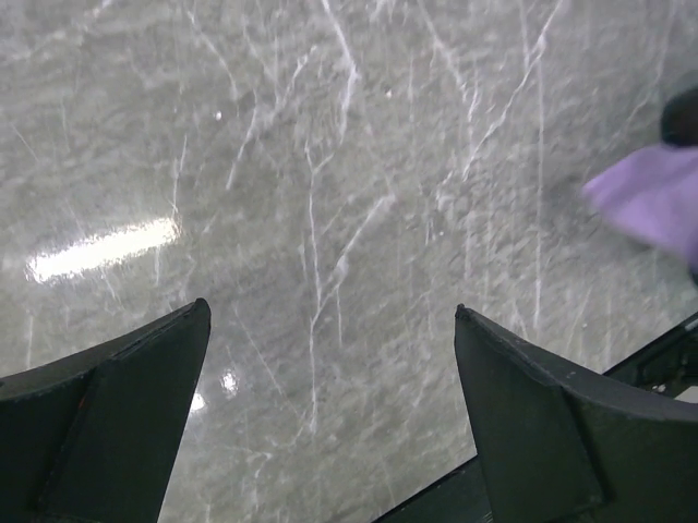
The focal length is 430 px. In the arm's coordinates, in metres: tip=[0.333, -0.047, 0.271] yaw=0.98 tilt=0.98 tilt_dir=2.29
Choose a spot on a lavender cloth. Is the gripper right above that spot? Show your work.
Lavender cloth: at (646, 196)
Spot straight below the gripper: (239, 296)
Offset right in the picture: about 0.318 m
Offset up in the picture: about 0.092 m
Picture right, in the arm's axes = (cos(yaw), sin(yaw)) = (cos(0.98), sin(0.98)) = (0.557, 0.830)
Picture up, in the arm's axes = (-sin(yaw), cos(yaw)) = (-0.830, 0.557)
Move = offset right * picture right + offset up * picture up = 0.318 * (0.557, 0.830) + 0.092 * (-0.830, 0.557) = (0.101, 0.315) m
New position = tip + move = (0.333, -0.047) + (0.101, 0.315) = (0.434, 0.268) m
Length of the move = sqrt(0.101^2 + 0.315^2) = 0.331 m
Lined up (within 0.02 m)? 0.331 >= 0.02, so no
